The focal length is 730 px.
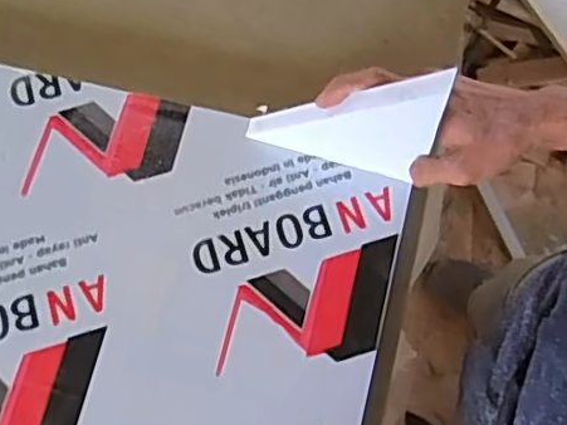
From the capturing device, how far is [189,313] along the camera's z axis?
23.51 inches

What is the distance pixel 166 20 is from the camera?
71.1cm

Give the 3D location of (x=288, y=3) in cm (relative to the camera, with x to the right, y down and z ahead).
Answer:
(0.5, -20.6, 71.4)

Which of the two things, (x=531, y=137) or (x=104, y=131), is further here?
(x=104, y=131)

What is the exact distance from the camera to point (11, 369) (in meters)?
0.60

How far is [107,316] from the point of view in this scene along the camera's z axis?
60.1 cm

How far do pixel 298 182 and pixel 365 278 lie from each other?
0.323 ft

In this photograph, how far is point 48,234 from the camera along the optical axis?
0.62m

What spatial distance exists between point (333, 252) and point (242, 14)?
0.27m

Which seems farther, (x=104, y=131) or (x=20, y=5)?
(x=20, y=5)

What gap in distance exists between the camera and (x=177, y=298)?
0.60m

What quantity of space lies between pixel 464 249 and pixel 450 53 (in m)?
0.73

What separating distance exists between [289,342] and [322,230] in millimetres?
95

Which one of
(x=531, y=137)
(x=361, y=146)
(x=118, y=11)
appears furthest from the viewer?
(x=118, y=11)

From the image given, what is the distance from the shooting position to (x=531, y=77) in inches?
56.56

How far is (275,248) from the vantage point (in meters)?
0.61

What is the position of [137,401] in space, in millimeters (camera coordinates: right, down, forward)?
(-111, 145, 579)

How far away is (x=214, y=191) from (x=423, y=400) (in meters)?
0.83

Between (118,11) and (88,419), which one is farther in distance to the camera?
(118,11)

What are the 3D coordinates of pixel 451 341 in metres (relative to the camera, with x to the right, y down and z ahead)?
(0.310, 0.237, 1.340)

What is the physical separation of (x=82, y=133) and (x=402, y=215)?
11.26 inches

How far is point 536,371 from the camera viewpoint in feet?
1.57

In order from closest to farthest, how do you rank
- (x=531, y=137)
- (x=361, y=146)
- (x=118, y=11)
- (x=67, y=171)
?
(x=531, y=137) < (x=361, y=146) < (x=67, y=171) < (x=118, y=11)
